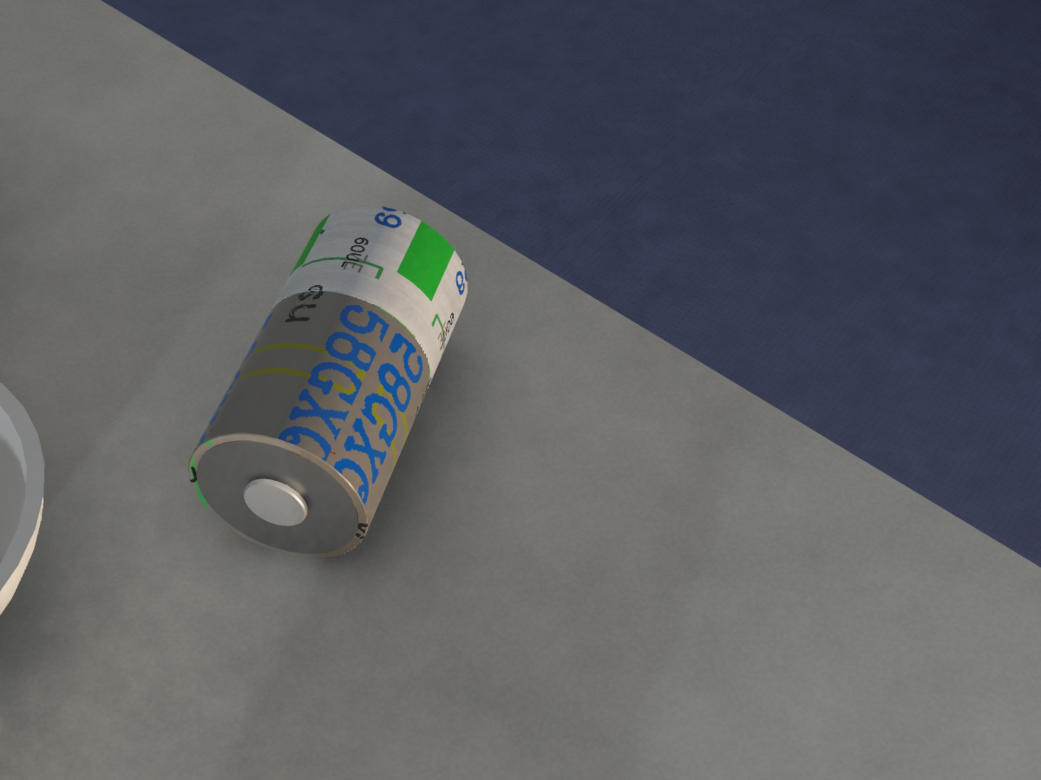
- Farther one, the point at (259, 243) or the battery at pixel (331, 384)?
- The point at (259, 243) is the farther one.
- Report the depth value at the point at (124, 7).
- Depth: 2798 millimetres.
- the point at (777, 398) further from lens than the point at (721, 547)
- yes
- How much distance lies between the battery at pixel (331, 384) and the point at (330, 197), point to point?
- It's about 95 millimetres.
